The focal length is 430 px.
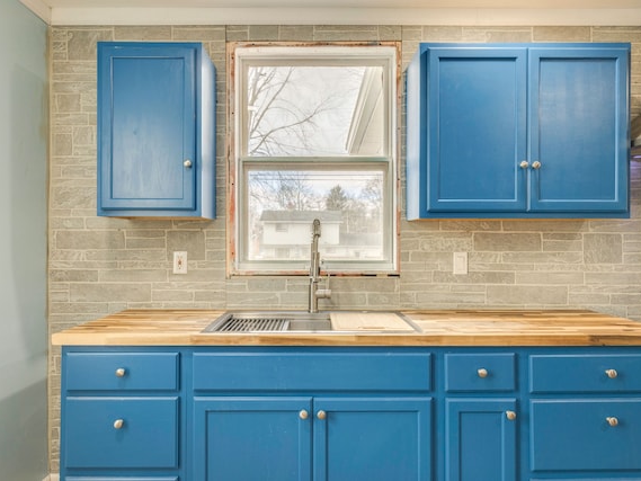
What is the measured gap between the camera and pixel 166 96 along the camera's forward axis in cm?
206

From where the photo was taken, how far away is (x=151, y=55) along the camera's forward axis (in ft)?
6.75

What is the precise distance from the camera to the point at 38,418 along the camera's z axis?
2.29 meters

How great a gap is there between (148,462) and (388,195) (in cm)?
169

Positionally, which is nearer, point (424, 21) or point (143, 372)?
point (143, 372)

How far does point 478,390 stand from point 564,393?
0.35 meters

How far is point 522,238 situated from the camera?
2.35 m

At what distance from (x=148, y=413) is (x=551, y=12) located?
9.16 ft

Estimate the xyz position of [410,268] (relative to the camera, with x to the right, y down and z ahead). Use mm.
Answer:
(495, 154, 2361)

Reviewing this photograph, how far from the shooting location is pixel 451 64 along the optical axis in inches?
79.9

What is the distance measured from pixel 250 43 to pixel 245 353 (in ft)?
5.43

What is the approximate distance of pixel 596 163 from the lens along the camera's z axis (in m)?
2.01

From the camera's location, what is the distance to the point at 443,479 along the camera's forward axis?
5.72 feet

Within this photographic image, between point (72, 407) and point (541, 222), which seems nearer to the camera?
point (72, 407)

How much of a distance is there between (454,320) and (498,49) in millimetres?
1296

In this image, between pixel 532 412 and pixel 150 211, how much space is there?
1905 mm

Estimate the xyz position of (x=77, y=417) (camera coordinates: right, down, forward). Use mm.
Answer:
(-969, 705, 1751)

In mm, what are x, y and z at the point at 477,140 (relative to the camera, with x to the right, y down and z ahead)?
(740, -473, 2025)

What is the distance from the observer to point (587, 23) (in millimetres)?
2312

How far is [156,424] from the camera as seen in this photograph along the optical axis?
5.76 ft

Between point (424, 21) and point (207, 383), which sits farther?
point (424, 21)
